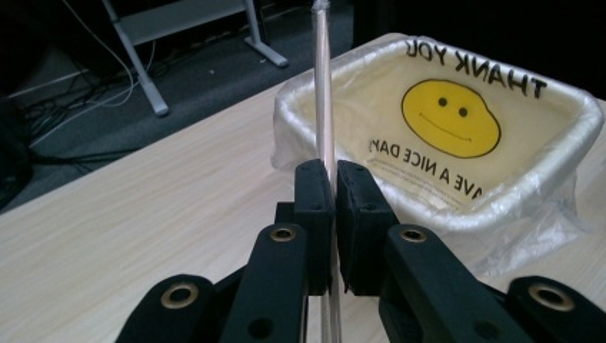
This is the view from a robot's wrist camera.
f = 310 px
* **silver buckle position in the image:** No silver buckle in this image
* **real distance the spot at (489, 165) to the spot at (109, 117):** 184 cm
* **spatial distance the spot at (336, 72) to the spot at (506, 92):** 13 cm
* **pixel of the bag-lined cream bin:** (456, 215)
